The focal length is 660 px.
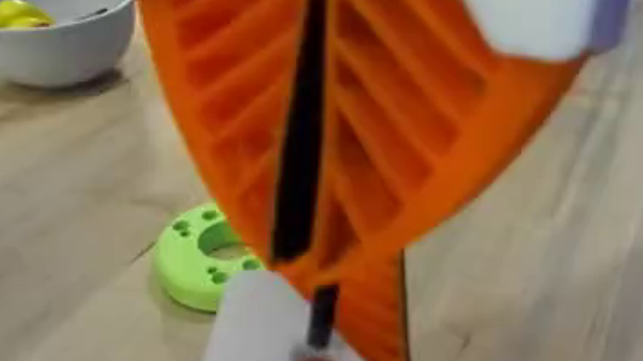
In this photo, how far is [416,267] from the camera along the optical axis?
1.371 feet

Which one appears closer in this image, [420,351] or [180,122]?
[180,122]

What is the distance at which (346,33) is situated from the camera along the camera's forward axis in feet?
0.389

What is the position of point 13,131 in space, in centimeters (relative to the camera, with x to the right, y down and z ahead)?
(-24.7, -3.9, 57.2)

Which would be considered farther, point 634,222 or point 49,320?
point 634,222

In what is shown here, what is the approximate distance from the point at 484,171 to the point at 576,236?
0.360 metres

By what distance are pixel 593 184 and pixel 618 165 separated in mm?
39

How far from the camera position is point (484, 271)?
0.412m

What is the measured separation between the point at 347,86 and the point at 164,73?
0.149 feet

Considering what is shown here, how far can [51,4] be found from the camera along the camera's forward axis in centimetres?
67.6

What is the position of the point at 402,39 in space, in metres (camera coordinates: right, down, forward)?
(0.014, -0.024, 0.113)

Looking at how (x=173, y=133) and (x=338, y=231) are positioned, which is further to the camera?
(x=173, y=133)

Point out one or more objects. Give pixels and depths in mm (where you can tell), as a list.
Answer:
- white bowl [39,26]
- screw [315,316]: 130 mm

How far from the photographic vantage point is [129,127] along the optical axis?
573mm

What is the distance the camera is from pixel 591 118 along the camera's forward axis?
1.861 ft

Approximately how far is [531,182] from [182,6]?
1.319 ft

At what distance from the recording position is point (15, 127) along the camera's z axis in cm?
57.8

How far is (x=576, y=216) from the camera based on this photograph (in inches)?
17.88
